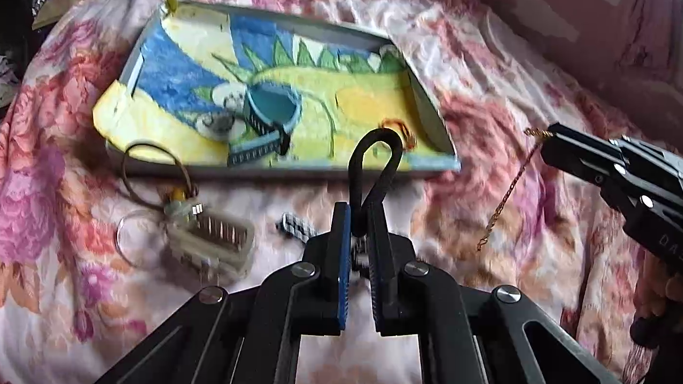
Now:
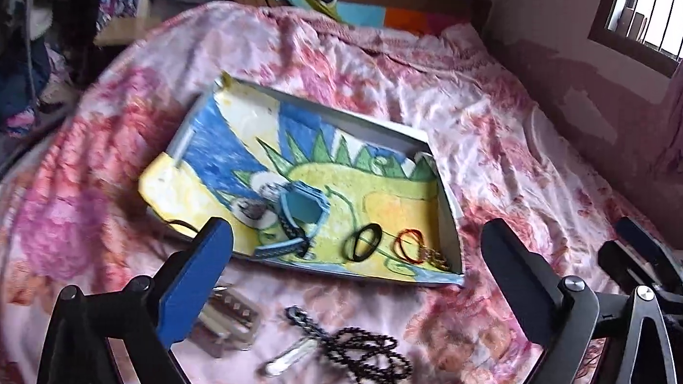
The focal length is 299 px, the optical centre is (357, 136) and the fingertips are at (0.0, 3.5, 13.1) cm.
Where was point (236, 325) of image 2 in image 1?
[224, 252]
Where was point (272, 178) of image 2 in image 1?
[235, 88]
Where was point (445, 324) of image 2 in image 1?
[450, 213]
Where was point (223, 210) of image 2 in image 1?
[187, 129]
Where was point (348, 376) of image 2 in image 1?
[364, 286]
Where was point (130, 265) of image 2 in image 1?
[96, 215]
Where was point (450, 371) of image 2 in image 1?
[472, 261]
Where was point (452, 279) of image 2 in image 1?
[448, 163]
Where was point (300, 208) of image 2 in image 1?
[270, 106]
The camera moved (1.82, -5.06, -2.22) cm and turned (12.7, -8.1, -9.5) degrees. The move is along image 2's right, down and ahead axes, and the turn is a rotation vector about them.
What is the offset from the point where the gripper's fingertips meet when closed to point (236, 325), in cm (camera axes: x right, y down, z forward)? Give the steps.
Match in image 1: (224, 252)
Lens distortion: too large to triangulate
Depth ≈ 18.1 cm
Right of the camera ≈ -9.2 cm
Down from the camera ≈ 14.5 cm
Offset = (right, down, depth) − fingertips = (-9.2, 14.5, 18.1) − (0.0, 3.5, 13.1) = (-9.2, 11.0, 5.0) cm
Between the fingers? no
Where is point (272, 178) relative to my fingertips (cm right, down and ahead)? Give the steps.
Match in image 1: (235, 88)
Lens distortion: too large to triangulate
Depth ≈ 34.8 cm
Right of the camera ≈ -10.2 cm
Down from the camera ≈ 5.1 cm
Offset = (right, down, depth) − fingertips = (-10.2, 5.1, 34.8) − (0.0, 3.5, 13.1) = (-10.2, 1.6, 21.7) cm
Between the fingers? no
